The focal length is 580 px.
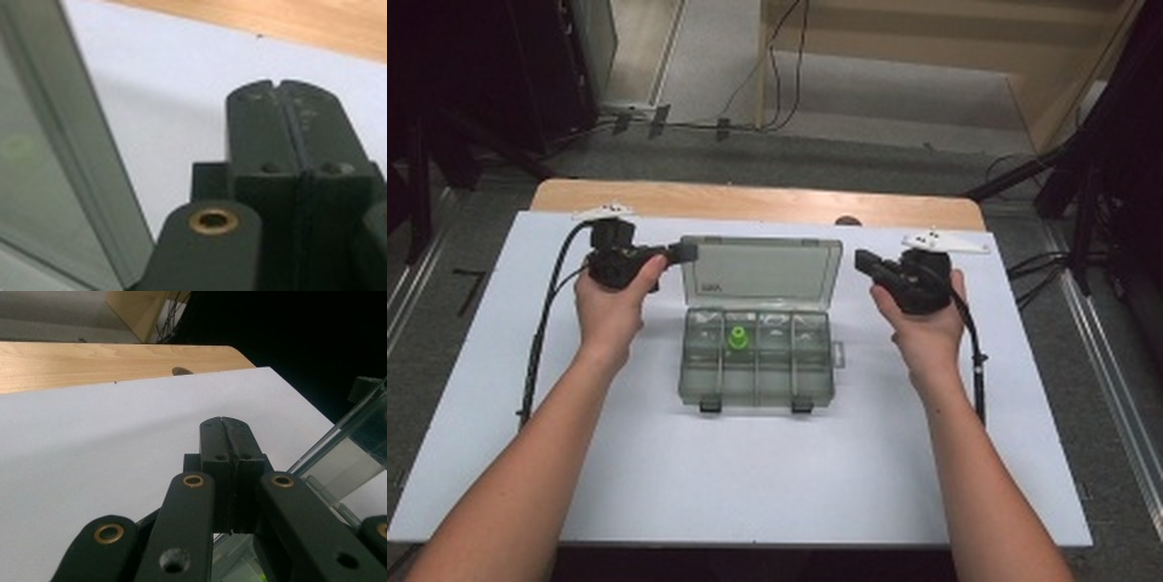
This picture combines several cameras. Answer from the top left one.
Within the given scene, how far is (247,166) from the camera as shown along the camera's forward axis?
0.083 m

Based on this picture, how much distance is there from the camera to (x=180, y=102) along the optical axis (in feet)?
1.023

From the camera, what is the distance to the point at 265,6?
39.9 cm

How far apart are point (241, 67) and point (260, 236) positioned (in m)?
0.258

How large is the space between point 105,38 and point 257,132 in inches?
11.46

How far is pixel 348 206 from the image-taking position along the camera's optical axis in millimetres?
80

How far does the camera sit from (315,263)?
0.268 feet

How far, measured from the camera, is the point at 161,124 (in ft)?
0.992

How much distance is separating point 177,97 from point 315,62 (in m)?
0.077

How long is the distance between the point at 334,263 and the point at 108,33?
12.40 inches

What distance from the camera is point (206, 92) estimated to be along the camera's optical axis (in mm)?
314

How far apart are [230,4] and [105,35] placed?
95mm

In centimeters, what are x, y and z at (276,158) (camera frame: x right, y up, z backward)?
(1.2, -0.2, -8.5)

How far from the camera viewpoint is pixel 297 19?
38.1cm

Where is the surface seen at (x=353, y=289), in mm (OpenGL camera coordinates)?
(23, -21, -81)

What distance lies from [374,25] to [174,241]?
1.068ft

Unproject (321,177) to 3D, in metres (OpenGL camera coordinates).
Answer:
(0.018, -0.004, -0.078)

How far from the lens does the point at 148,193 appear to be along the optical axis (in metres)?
0.270
